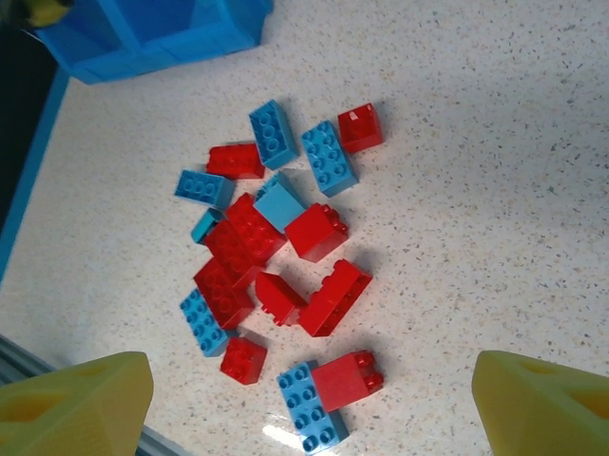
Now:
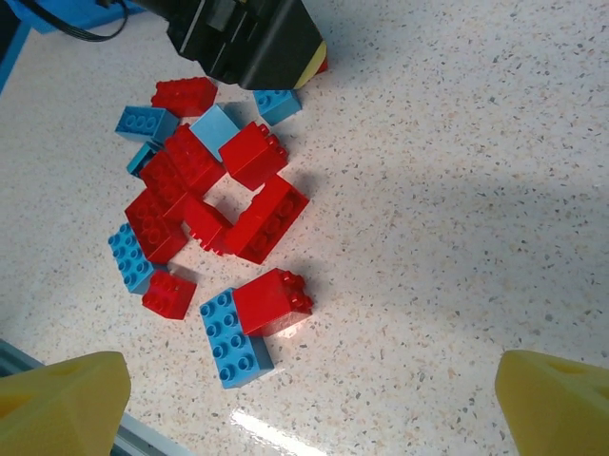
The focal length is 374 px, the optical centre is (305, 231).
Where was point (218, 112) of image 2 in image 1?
[280, 189]
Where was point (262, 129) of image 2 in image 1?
[325, 210]
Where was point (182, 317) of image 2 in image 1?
[256, 381]
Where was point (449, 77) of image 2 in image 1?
[507, 162]
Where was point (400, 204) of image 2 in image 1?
[462, 288]
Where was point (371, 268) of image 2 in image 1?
[438, 348]
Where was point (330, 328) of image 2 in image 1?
[401, 402]
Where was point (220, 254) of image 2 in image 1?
[290, 325]
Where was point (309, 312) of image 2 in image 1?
[381, 386]
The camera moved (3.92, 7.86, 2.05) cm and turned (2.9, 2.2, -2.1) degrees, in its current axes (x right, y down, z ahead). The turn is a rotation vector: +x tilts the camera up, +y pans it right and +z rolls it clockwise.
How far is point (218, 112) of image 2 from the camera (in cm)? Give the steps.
Same point in image 1: (280, 189)
Lens distortion: small
Without the rotation = (280, 189) rotated by (-2.9, -2.2, 2.1) degrees = (267, 207)
Disparity in y = 207 − 112 = 95 px
Pixels from centre = 207 − 231 = -24 px
Depth = (focal length × move down − pixels from centre × move ahead) ÷ disparity = (374 × 7.86 − (-24) × 2.05) ÷ 95 = (2939.64 − (-49.2)) ÷ 95 = 2988.84 ÷ 95 = 31.5 cm
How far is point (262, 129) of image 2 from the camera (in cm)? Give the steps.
Same point in image 1: (325, 210)
Lens distortion: small
Without the rotation = (325, 210) rotated by (-2.9, -2.2, 2.1) degrees = (311, 229)
Disparity in y = 229 − 129 = 100 px
Pixels from centre = 229 − 231 = -2 px
Depth = (focal length × move down − pixels from centre × move ahead) ÷ disparity = (374 × 7.86 − (-2) × 2.05) ÷ 100 = (2939.64 − (-4.1)) ÷ 100 = 2943.74 ÷ 100 = 29.4 cm
